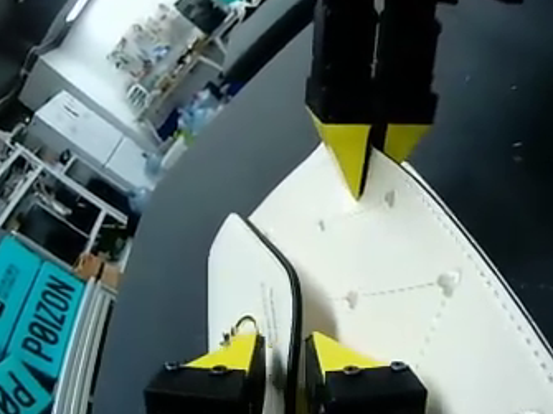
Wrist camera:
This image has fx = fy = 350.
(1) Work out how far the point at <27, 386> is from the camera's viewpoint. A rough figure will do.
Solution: approx. 0.6 metres
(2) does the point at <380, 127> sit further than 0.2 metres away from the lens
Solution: no
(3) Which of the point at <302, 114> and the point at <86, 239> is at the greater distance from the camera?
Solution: the point at <86, 239>
